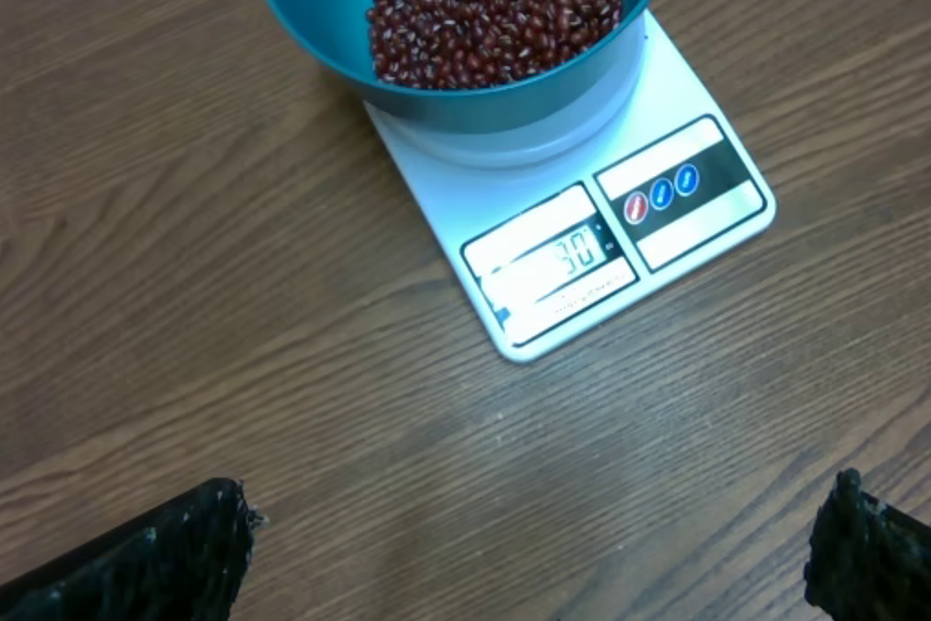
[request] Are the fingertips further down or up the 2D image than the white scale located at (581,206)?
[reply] In the 2D image, the fingertips appear further down.
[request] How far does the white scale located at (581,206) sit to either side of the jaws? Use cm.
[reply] That's 2.0 centimeters to the right.
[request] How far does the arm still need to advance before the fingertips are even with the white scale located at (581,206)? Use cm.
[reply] The white scale located at (581,206) is 20.5 centimeters ahead.
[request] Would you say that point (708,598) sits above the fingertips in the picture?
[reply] No.
